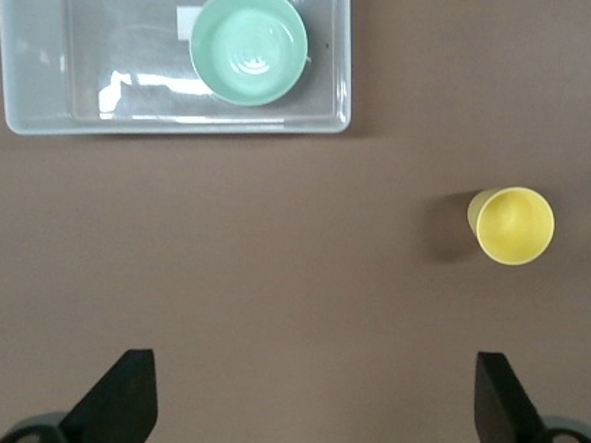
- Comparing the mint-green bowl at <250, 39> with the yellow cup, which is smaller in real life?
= yellow cup
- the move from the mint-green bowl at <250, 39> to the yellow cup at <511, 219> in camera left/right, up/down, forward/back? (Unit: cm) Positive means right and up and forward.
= (27.9, -19.5, -1.9)
